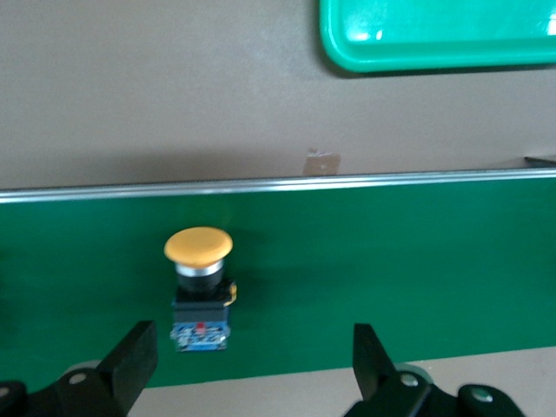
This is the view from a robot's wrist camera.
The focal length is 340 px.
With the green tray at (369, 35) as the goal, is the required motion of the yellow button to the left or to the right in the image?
Right
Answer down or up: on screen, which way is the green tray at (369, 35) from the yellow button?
Up
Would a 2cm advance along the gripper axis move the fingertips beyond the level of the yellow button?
No
